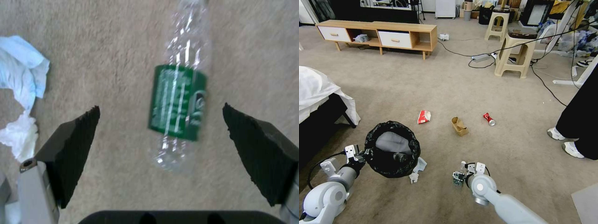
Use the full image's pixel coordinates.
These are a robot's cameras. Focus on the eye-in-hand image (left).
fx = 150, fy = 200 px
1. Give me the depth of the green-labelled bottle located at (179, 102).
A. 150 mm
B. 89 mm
A.
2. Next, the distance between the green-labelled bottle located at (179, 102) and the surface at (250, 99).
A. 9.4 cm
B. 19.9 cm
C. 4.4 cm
A.
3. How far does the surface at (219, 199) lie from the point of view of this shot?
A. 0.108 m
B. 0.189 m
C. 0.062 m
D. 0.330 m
B.
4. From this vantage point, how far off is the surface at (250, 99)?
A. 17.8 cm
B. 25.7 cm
A.
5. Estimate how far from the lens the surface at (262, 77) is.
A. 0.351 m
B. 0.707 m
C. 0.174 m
C.
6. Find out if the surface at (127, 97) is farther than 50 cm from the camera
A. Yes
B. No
B.
